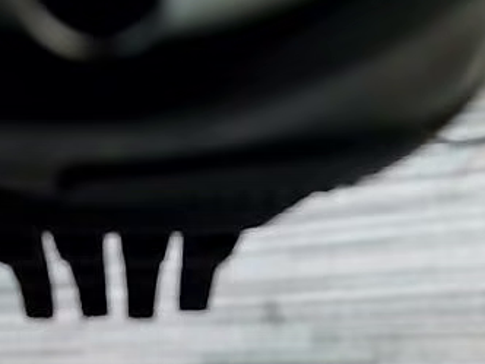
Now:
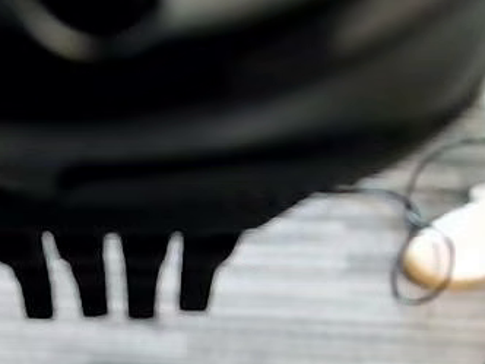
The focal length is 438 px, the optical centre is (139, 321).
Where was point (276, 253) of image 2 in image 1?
[407, 220]
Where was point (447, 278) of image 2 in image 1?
out of view
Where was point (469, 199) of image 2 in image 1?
out of view
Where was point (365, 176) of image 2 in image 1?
on the gripper
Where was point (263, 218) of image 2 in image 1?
on the gripper
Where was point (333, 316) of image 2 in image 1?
out of view
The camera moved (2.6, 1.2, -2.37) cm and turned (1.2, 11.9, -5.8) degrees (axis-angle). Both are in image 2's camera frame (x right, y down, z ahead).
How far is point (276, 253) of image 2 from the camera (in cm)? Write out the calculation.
Same point in image 1: (407, 220)
Lens distortion: small
Corrected for the turn = (407, 220) rotated by (-1.2, -11.9, 5.8) degrees = (301, 259)
Shift in x = 301 - 276 = 25 px
Pixels from centre = 301 - 139 = 162 px
Depth = (focal length × move right - pixels from centre × move ahead) / shift = (438 × 2.6 - 162 × (-2.37)) / 25 = (1138.8 - (-383.94)) / 25 = 1522.74 / 25 = 60.9 cm
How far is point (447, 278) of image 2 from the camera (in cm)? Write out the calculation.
Same point in image 1: out of view, so can't triangulate
Estimated depth ≈ 57.0 cm
